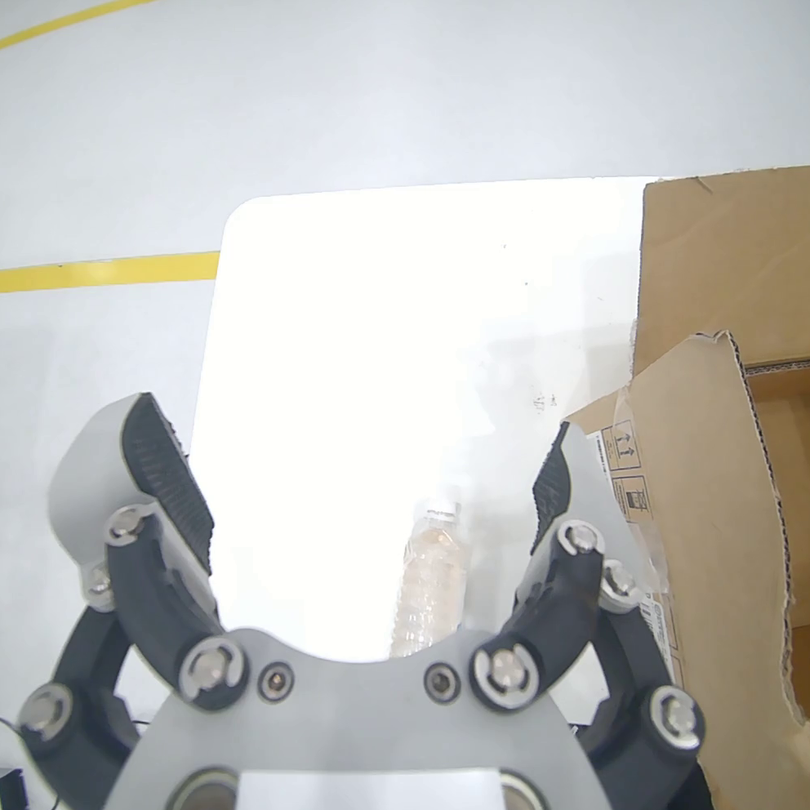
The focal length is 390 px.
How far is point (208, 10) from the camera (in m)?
1.508
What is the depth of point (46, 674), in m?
1.075
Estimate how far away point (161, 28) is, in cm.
153.1
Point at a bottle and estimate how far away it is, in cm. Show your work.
Position in the image: (430, 581)
Edges: (401, 576), (465, 586)
Size in the image = sqrt((465 - 401)^2 + (586 - 576)^2) = 65 px
True size: about 6.7 cm
Distance from the camera = focal length * true size / size in the image = 390 * 6.7 / 65 = 40.2 cm
